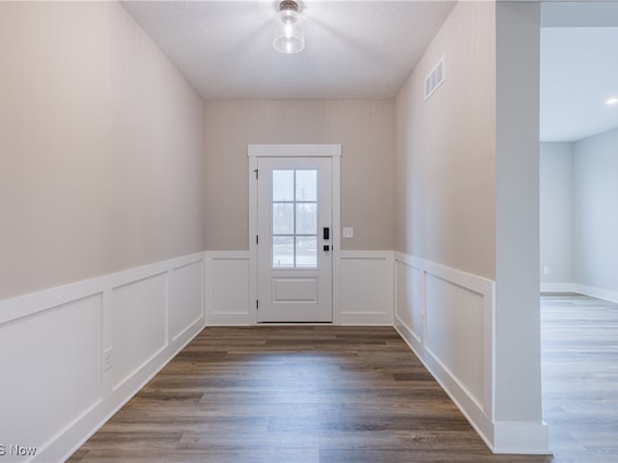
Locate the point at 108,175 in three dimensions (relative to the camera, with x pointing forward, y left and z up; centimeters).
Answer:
(201, 119, 33)

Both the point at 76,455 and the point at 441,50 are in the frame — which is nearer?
the point at 76,455

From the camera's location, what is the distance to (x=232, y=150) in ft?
12.6

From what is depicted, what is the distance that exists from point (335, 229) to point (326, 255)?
0.32 meters

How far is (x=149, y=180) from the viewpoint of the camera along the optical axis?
253cm

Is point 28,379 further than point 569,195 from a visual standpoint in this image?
No

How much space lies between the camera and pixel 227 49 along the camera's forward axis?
106 inches

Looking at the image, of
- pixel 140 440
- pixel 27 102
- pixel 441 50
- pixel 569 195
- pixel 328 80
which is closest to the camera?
pixel 27 102

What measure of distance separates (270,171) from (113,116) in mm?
1912

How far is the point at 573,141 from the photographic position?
17.8 feet

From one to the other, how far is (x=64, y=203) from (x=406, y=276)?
279cm

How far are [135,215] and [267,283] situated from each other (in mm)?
1847

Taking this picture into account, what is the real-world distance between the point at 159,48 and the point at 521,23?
8.34 ft

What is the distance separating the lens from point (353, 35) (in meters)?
2.44

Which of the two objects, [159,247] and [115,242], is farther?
[159,247]

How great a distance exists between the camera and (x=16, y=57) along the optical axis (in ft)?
4.63

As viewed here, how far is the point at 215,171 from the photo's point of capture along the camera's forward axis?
386cm

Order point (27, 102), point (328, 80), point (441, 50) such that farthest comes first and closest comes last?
point (328, 80), point (441, 50), point (27, 102)

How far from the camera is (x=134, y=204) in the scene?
230cm

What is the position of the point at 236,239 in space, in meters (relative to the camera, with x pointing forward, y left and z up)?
(3.87, 0.83, -0.10)

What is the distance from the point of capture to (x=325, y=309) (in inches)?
151

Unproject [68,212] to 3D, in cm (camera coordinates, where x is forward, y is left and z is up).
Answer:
(169, 119, 9)

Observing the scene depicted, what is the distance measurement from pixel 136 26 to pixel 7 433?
2.45 metres
